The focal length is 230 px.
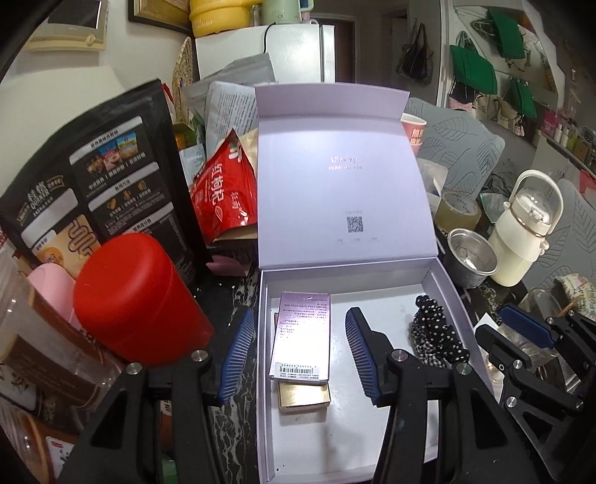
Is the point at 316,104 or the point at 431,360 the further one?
the point at 316,104

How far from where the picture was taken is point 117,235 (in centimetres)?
18.0

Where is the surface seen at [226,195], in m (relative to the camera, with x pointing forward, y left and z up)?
(0.271, 0.088, 0.071)

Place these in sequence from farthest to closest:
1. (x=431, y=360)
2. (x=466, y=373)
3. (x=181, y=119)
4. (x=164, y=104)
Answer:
(x=181, y=119)
(x=431, y=360)
(x=164, y=104)
(x=466, y=373)

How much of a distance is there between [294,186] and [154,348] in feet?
0.739

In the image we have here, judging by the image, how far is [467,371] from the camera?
0.058m

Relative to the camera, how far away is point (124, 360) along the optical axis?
0.439 feet

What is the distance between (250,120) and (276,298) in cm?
28.8

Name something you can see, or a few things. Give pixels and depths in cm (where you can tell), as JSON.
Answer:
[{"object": "red canister", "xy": [138, 298], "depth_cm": 12.4}, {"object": "black pouch", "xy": [93, 175]}, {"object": "metal cup", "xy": [471, 261]}, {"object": "gold box", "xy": [304, 398], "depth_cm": 16.5}, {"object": "red snack bag", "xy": [227, 186], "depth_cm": 27.4}, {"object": "purple carton", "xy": [304, 335], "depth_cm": 19.3}]

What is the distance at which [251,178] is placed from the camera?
0.892 ft

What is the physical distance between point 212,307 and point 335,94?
338 millimetres

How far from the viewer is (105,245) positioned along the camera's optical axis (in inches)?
5.87

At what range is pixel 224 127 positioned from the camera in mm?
356

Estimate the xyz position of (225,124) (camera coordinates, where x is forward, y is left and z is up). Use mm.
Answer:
(352, 128, 231)

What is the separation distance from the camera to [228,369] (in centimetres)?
7.4

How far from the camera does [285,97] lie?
26.2cm

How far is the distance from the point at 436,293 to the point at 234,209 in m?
0.275

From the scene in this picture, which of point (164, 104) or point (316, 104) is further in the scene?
point (316, 104)
